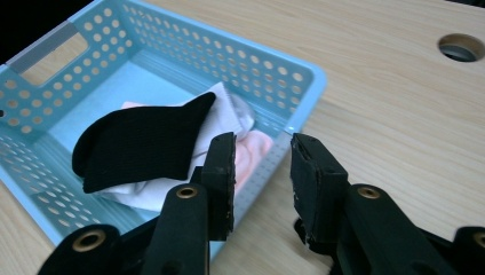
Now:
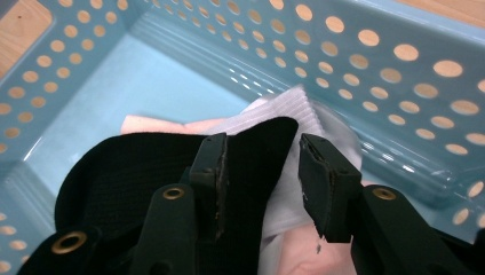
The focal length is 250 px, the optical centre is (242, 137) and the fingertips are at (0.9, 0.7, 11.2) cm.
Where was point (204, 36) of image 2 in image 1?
[176, 62]
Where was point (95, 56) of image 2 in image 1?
[107, 72]
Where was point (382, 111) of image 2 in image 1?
[263, 96]
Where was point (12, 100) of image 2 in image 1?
[53, 90]
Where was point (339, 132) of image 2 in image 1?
[242, 107]
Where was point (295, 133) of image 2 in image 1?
[215, 102]
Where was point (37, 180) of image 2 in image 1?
[57, 143]
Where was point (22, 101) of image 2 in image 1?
[59, 92]
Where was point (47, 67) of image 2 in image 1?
[78, 73]
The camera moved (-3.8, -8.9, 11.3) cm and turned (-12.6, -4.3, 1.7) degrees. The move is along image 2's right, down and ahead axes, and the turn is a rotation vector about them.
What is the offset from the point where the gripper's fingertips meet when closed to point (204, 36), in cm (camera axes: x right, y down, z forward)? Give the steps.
Same point in image 1: (176, 62)
Lens distortion: small
Without the rotation = (176, 62) rotated by (12.6, 4.3, -1.7) degrees = (187, 1)
Disparity in y = 1 - 36 = -35 px
Pixels from centre = 1 - 137 = -136 px
Depth = (focal length * move down - pixels from centre * move ahead) / disparity = (250 * (-8.9) - (-136) * 11.3) / (-35) = (-2225 - (-1536.8)) / (-35) = -688.2 / (-35) = 19.7 cm
Right of the camera = (x - centre x) * depth / focal length = (204 - 242) * 19.7 / 250 = -3.0 cm
Down from the camera = (y - centre y) * depth / focal length = (36 - 137) * 19.7 / 250 = -8.0 cm
Offset = (right, down, depth) - fingertips = (-3.0, -8.0, 19.7) - (0.9, 0.7, 11.2) = (-3.9, -8.7, 8.5) cm
Would closing now pinch that exact spot? no
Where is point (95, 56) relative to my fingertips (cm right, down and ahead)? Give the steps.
Same point in image 1: (107, 72)
Lens distortion: small
Without the rotation = (107, 72) rotated by (12.6, 4.3, -1.7) degrees = (118, 17)
Disparity in y = 17 - 56 = -39 px
Pixels from centre = 17 - 137 = -120 px
Depth = (focal length * move down - pixels from centre * move ahead) / disparity = (250 * (-8.9) - (-120) * 11.3) / (-39) = (-2225 - (-1356)) / (-39) = -869 / (-39) = 22.3 cm
Right of the camera = (x - centre x) * depth / focal length = (95 - 242) * 22.3 / 250 = -13.1 cm
Down from the camera = (y - centre y) * depth / focal length = (56 - 137) * 22.3 / 250 = -7.2 cm
Offset = (right, down, depth) - fingertips = (-13.1, -7.2, 22.3) - (0.9, 0.7, 11.2) = (-14.0, -7.9, 11.1) cm
Would closing now pinch that exact spot? no
